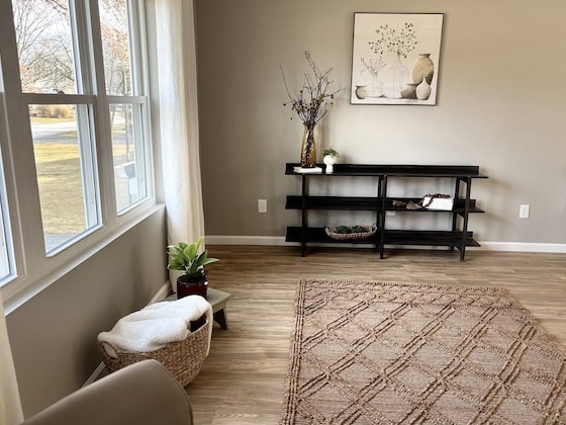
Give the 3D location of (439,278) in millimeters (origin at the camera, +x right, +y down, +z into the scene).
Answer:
(1226, 519, 3698)

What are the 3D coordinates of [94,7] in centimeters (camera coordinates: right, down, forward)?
(-90, -98, 230)

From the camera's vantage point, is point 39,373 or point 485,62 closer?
point 39,373

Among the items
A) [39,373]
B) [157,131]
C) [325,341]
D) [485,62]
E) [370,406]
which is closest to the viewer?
[39,373]

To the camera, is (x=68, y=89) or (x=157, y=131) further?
(x=157, y=131)

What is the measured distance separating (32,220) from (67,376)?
0.67 meters

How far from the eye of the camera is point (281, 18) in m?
4.04

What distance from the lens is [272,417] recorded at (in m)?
2.06

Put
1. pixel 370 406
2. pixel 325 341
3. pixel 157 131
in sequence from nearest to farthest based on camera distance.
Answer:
pixel 370 406 → pixel 325 341 → pixel 157 131

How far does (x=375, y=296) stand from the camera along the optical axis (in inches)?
130

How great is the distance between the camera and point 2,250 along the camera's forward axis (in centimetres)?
168

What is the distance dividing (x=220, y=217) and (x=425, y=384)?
2625 millimetres

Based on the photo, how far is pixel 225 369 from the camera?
95.5 inches

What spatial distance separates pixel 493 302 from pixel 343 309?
1.06m

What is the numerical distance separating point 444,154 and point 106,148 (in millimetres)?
2925

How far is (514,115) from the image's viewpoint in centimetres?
410

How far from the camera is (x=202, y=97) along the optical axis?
4207 millimetres

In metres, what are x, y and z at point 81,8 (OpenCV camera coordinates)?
(-0.93, -0.94, 2.23)

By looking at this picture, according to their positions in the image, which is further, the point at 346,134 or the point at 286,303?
the point at 346,134

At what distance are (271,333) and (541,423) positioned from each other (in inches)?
56.4

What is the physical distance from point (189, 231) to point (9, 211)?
64.2 inches

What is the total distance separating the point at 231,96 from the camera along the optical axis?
4194 millimetres

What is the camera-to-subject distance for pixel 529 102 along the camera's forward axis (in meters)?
4.07
